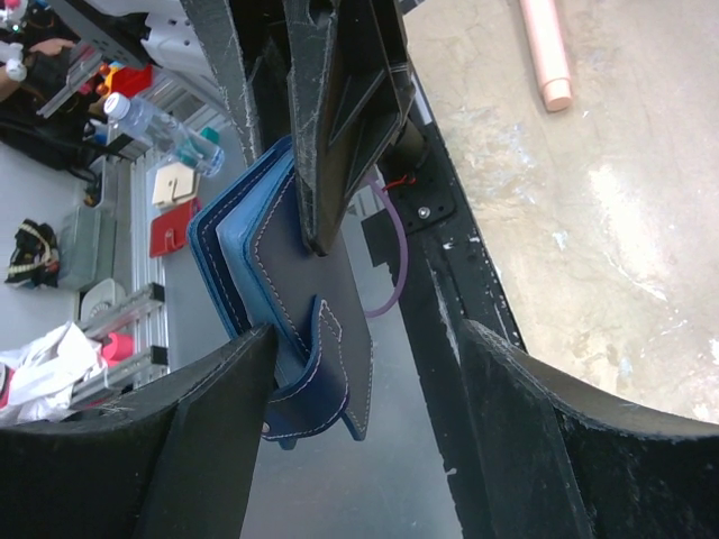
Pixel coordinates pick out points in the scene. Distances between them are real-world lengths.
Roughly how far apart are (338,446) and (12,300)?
7.709ft

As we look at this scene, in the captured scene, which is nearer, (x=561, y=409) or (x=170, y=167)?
(x=561, y=409)

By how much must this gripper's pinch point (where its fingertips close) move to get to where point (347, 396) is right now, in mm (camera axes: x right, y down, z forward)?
(-6, 28, 17)

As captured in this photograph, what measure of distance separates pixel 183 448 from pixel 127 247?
258.1 cm

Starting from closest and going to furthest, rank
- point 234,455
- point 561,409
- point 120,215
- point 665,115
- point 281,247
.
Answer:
point 561,409 < point 234,455 < point 281,247 < point 665,115 < point 120,215

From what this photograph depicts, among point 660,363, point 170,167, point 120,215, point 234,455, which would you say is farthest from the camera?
point 120,215

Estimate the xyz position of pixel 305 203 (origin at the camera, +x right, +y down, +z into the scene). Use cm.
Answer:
(-2.2, -2.5, 15.3)

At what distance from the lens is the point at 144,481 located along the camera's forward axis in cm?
6.4

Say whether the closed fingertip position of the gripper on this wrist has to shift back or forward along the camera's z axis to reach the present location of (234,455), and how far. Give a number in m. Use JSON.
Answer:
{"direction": "back", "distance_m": 0.045}

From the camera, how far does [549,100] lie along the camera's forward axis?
1.467ft

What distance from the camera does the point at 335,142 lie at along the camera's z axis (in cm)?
16.2

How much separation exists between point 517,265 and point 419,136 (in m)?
0.186

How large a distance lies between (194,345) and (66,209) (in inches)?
94.46

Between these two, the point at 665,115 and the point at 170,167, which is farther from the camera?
the point at 170,167

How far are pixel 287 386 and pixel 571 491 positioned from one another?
0.095 metres

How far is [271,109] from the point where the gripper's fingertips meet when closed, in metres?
0.089

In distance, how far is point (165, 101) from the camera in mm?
962

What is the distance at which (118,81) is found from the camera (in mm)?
1053

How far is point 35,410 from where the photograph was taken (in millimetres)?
752

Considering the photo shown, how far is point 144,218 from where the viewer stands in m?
0.809

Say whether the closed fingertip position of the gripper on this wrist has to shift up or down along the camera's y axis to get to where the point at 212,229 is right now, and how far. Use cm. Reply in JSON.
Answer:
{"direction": "up", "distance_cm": 3.1}

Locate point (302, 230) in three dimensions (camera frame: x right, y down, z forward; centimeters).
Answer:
(-2.3, -1.6, 15.5)

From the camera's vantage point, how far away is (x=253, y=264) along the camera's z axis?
121mm

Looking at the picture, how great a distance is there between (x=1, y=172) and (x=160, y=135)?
2294mm

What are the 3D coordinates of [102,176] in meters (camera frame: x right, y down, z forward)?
(-1.537, -0.576, 2.532)

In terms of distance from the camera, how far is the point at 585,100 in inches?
17.80

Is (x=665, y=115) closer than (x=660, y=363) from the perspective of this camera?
No
